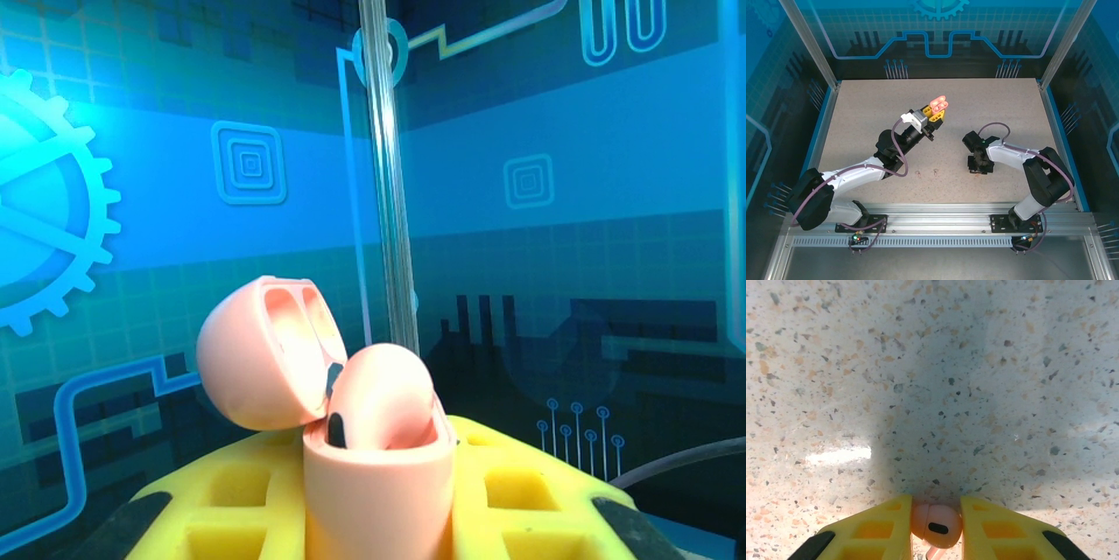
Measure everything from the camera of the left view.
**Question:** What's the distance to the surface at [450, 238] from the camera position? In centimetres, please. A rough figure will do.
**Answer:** 79

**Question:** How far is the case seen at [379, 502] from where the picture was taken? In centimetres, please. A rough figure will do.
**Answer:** 6

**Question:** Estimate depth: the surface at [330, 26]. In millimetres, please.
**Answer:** 771

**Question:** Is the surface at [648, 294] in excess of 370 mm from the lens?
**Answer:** yes

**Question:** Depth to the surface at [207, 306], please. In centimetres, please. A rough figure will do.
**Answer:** 60

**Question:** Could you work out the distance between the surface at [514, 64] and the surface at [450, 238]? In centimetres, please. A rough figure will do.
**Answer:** 29

